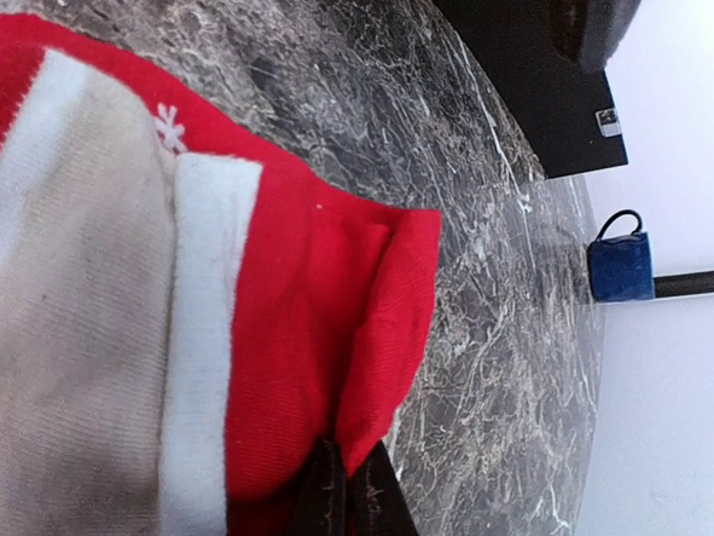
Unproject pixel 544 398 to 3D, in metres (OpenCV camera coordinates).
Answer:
(0.131, 0.090, 0.259)

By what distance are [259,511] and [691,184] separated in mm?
742

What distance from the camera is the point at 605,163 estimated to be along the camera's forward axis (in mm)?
303

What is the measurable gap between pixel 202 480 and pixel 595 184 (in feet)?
2.350

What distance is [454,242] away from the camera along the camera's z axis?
6.61 inches

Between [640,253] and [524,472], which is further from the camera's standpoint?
[640,253]

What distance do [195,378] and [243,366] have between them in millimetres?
11

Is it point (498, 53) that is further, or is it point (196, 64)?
point (498, 53)

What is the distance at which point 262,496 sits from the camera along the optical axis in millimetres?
69

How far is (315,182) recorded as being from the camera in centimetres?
10.0

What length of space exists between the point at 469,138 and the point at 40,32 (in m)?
0.188

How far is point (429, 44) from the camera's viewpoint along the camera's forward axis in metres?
0.181

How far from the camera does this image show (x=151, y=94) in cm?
6.7

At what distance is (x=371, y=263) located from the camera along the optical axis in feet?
0.326

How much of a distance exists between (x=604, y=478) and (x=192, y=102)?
25.55 inches

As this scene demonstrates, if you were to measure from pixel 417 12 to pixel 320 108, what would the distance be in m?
0.111

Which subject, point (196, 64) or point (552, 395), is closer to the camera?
point (196, 64)

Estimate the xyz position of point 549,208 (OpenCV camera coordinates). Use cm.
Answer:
(16.3, -5.1, 32.5)

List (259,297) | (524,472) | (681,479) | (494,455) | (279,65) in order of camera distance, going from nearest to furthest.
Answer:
(259,297), (279,65), (494,455), (524,472), (681,479)

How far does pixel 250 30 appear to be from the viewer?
0.314ft

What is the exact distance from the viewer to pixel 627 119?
0.509m

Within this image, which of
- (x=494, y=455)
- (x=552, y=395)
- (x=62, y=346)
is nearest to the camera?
(x=62, y=346)

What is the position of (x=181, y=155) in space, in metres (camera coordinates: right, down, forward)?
(-0.033, -0.021, 0.071)
